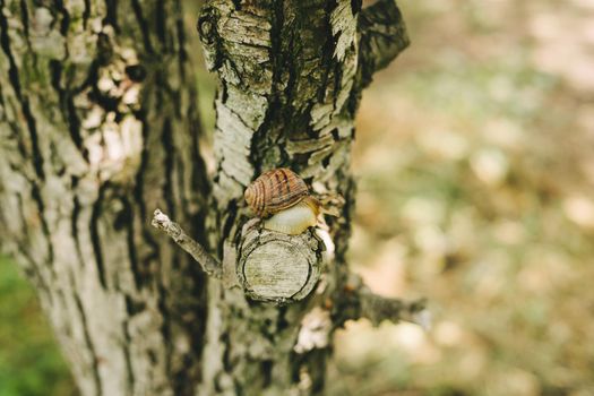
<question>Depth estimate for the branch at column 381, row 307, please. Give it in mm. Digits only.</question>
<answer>498</answer>
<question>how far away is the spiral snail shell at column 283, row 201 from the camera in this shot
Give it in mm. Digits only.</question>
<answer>387</answer>
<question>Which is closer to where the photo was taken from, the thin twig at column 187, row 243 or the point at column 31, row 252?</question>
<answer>thin twig at column 187, row 243</answer>
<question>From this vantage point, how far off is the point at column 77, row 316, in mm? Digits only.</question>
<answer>567</answer>
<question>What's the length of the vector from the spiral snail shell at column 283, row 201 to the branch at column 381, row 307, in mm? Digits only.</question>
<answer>146</answer>
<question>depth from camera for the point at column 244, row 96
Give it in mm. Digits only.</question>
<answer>398</answer>
